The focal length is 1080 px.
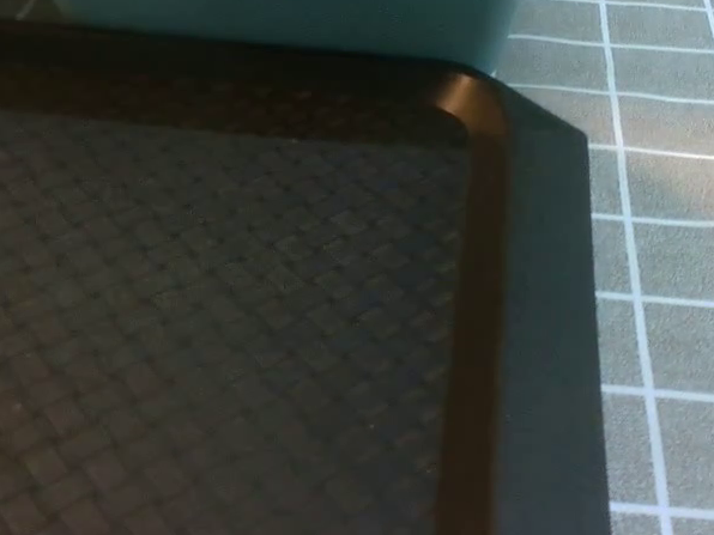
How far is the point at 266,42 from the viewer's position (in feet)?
1.293

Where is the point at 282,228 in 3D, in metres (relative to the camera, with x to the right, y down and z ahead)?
(-0.022, -0.012, 0.327)

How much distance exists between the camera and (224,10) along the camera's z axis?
38.4 cm

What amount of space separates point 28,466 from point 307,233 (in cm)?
10.2

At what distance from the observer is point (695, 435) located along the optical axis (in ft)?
0.869

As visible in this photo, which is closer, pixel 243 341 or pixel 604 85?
pixel 243 341

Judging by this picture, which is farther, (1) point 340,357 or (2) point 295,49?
(2) point 295,49

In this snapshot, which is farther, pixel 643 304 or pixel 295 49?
pixel 295 49

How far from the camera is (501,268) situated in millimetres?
279

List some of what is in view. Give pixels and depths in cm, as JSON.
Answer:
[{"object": "black tray", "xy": [48, 312], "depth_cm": 30.3}]

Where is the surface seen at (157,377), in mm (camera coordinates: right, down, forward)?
(-50, 28, 283)

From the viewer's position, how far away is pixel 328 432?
26.7 centimetres

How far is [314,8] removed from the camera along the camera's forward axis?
0.374 m

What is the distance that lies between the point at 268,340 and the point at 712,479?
11.8cm

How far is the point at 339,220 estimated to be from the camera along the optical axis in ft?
1.081

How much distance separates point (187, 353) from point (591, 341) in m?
0.105

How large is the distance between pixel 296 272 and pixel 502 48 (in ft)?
0.486

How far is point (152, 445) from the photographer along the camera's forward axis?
26.7cm
